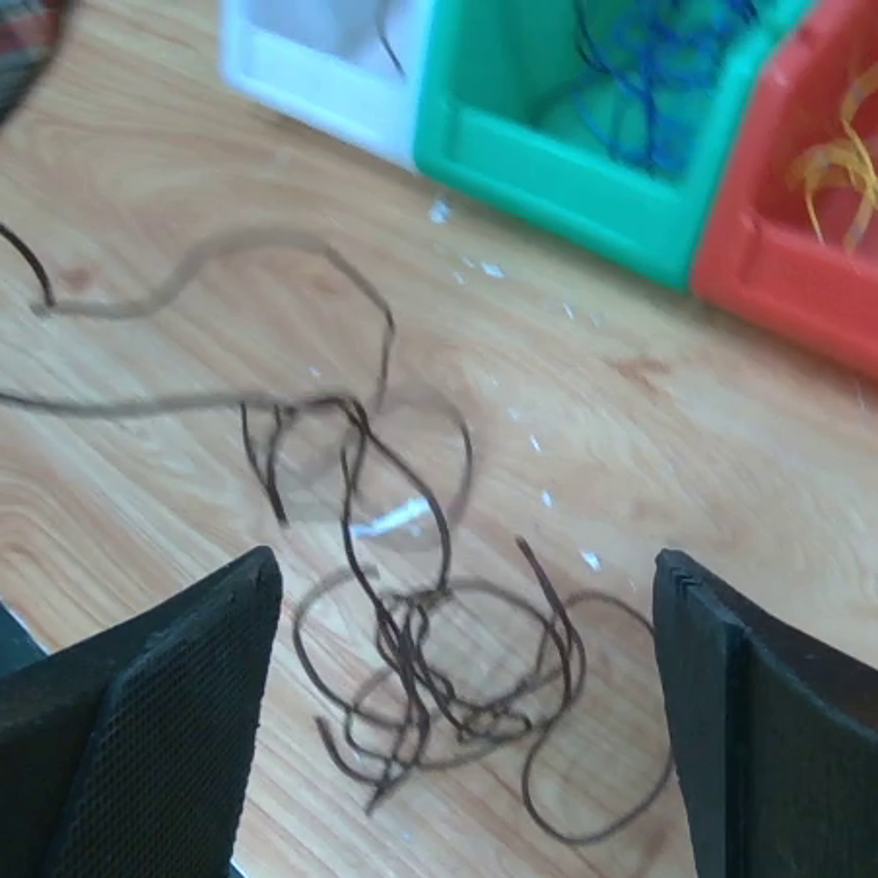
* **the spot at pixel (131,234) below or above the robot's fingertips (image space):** above
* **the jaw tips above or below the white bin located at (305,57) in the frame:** below
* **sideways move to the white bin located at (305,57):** left 3 in
